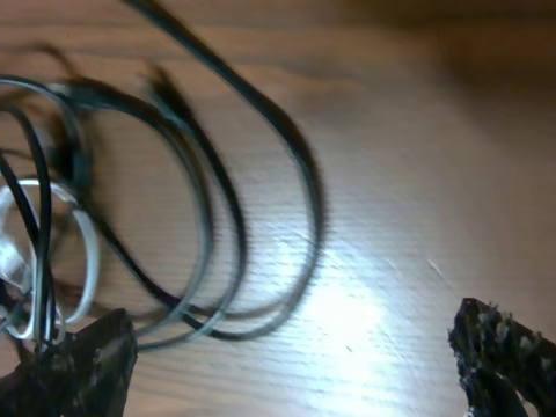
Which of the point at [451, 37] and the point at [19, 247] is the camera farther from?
point at [19, 247]
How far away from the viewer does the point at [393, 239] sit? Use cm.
17.1
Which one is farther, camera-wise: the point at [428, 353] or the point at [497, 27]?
point at [428, 353]
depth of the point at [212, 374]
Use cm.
22.3
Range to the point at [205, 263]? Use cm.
20.1
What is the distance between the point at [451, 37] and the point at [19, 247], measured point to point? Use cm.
25.9
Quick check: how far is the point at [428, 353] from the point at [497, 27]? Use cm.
14.7
